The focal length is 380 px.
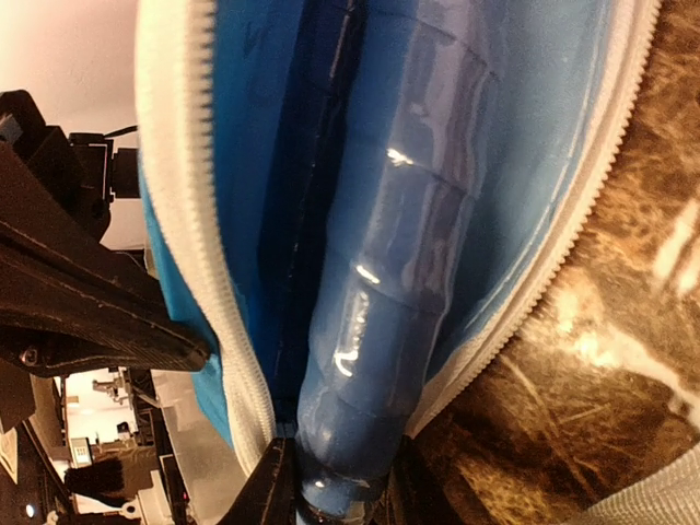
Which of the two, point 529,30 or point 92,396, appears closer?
point 529,30

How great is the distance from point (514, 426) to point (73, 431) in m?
3.640

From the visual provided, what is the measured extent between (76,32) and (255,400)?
0.629 metres

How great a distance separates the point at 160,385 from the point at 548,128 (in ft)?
2.246

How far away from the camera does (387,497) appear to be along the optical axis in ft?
0.248

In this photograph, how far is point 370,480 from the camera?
0.070 m

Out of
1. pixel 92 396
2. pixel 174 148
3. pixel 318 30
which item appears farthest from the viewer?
pixel 92 396

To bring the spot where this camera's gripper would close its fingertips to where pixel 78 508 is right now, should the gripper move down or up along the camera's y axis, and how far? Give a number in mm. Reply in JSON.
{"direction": "down", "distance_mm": 1940}

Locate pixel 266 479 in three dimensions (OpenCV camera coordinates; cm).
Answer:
(-1.6, 4.6, 7.0)

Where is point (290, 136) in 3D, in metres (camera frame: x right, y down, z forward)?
(-0.010, -0.024, 0.069)

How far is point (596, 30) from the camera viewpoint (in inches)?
1.82

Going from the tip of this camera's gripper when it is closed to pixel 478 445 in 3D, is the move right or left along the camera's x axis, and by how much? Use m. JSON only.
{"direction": "right", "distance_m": 0.034}

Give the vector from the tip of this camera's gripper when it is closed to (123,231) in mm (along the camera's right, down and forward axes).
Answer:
(-403, -111, 522)

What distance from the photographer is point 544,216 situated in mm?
61

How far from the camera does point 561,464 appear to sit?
0.205ft

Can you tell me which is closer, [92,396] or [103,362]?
[103,362]

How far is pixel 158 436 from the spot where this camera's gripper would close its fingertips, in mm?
699

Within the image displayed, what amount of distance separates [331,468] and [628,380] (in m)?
0.060

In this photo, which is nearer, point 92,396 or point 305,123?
point 305,123

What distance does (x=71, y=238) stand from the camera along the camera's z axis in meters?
0.067

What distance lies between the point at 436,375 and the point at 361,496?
0.104ft

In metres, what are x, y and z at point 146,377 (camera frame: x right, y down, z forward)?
(-1.770, 1.046, 3.001)

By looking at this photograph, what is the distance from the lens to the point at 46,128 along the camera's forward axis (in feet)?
0.325

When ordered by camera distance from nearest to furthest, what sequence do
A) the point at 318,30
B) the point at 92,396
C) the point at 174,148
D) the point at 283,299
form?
the point at 174,148
the point at 318,30
the point at 283,299
the point at 92,396

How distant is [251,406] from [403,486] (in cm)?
3.9

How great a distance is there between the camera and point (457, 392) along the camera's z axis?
8.2 cm

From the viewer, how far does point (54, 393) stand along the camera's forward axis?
2533 millimetres
